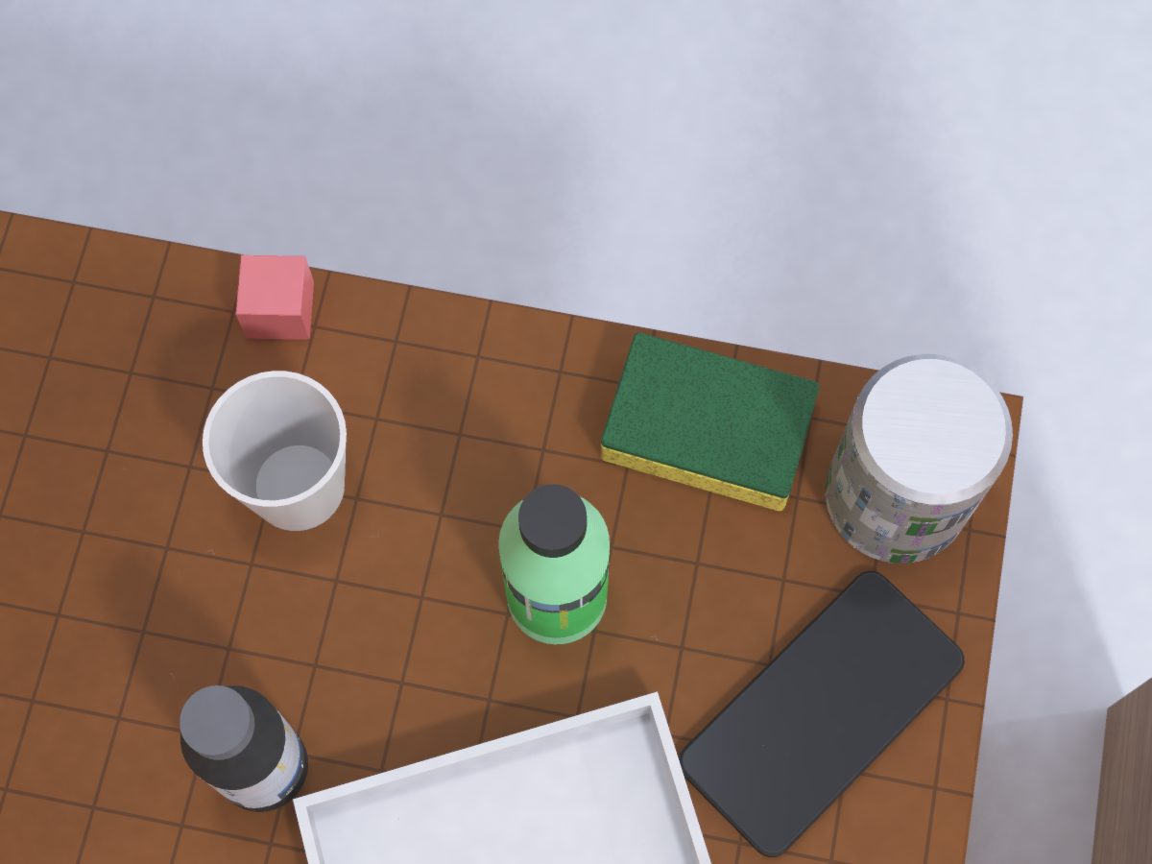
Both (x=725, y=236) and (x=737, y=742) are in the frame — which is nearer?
(x=737, y=742)

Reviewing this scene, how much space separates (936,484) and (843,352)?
0.894 meters

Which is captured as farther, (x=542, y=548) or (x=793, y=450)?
(x=793, y=450)

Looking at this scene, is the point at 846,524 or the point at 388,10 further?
the point at 388,10

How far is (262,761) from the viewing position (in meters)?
0.810

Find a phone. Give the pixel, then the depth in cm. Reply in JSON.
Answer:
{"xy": [821, 713], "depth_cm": 89.9}

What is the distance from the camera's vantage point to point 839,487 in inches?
35.32

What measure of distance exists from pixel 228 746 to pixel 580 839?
0.636 ft

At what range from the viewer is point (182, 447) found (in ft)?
3.135

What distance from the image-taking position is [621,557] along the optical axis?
0.935m

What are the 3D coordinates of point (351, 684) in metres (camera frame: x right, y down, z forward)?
(-0.112, 0.126, 0.914)

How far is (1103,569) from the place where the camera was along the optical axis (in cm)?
164.6

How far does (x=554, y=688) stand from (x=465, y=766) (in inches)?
2.33

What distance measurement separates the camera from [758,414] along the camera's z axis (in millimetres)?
930

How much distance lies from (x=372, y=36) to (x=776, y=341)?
0.513m

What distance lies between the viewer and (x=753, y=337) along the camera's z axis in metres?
1.722

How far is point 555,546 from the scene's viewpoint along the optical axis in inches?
31.21

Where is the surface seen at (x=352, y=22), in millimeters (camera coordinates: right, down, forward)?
(-225, -412, 1837)

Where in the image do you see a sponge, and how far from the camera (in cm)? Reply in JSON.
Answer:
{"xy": [708, 420], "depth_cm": 92.9}
